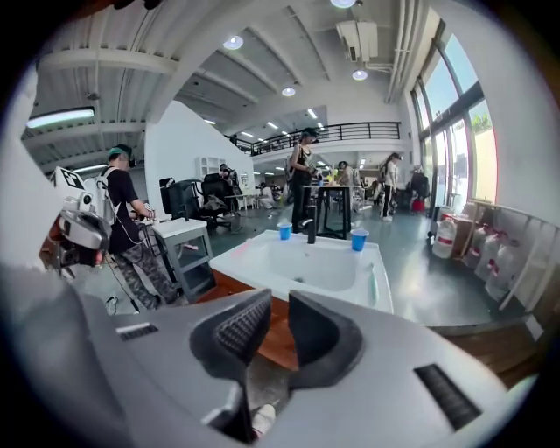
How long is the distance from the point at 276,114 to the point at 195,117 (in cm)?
316.8

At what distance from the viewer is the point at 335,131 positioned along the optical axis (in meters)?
4.62

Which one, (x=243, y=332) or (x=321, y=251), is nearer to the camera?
(x=243, y=332)

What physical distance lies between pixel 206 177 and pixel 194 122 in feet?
7.18

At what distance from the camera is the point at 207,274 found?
131.5cm

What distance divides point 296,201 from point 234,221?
5.657 ft

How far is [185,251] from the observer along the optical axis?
1279 millimetres

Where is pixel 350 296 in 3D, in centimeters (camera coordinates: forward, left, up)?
(28.1, -17.0, -17.2)

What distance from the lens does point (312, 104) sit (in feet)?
13.27

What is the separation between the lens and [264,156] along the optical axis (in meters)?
5.57

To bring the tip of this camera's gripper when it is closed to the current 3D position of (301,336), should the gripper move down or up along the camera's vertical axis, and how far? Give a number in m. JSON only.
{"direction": "down", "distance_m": 0.033}

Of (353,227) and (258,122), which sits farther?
(258,122)

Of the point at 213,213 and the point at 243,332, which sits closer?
the point at 243,332

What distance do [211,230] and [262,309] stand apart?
2.86 m

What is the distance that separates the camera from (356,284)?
1.037ft

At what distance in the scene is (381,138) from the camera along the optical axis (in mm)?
3857

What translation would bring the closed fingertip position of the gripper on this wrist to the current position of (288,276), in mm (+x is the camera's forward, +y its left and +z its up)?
(436, -36, -160)

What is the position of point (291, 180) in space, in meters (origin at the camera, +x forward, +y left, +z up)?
(1.803, -0.147, 0.643)

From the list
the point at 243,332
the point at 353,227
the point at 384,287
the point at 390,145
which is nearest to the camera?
the point at 243,332

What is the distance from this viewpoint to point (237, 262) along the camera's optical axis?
0.47 meters

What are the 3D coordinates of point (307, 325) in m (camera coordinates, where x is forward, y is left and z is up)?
(0.080, -0.018, -0.070)

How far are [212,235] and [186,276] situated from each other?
110.7cm

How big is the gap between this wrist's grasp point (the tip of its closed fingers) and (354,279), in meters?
0.34

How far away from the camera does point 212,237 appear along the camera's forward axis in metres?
2.18

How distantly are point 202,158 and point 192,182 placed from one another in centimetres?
159.8

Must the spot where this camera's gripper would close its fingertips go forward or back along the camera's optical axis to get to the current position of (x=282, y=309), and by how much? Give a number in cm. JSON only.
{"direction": "forward", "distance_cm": 21.7}

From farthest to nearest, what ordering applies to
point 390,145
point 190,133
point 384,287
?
point 390,145 → point 190,133 → point 384,287
